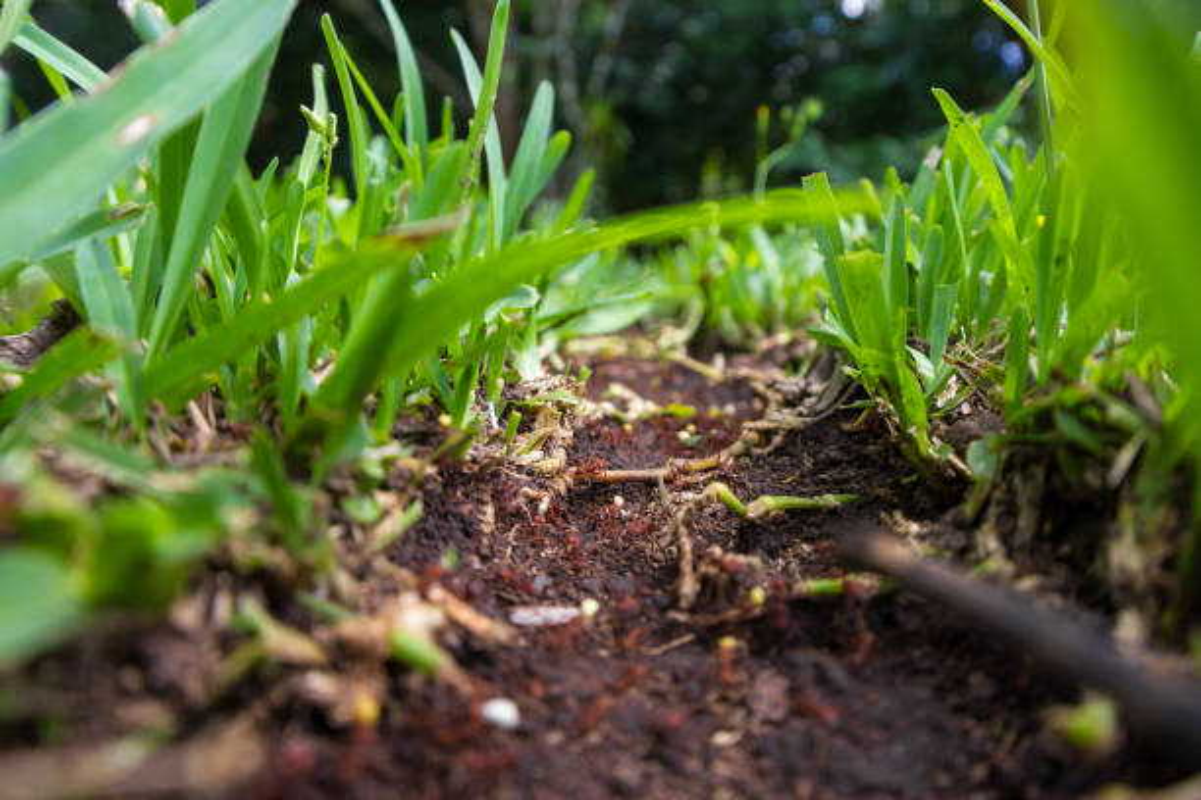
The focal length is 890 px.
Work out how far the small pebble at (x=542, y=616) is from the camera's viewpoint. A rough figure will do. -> approx. 12 centimetres
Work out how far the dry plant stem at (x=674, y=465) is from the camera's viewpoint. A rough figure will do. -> approx. 16 centimetres
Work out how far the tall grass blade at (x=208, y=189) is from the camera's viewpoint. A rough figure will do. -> approx. 12 centimetres
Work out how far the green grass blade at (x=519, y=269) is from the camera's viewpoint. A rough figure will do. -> approx. 10 centimetres
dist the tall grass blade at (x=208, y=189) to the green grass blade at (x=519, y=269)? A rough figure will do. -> approx. 5 centimetres
